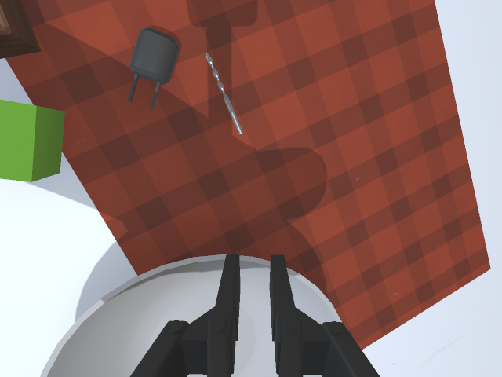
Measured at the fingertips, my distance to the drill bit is 0.12 meters.
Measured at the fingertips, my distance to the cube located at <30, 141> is 0.13 meters.
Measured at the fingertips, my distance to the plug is 0.13 meters.
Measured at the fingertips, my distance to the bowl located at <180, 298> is 0.09 meters.
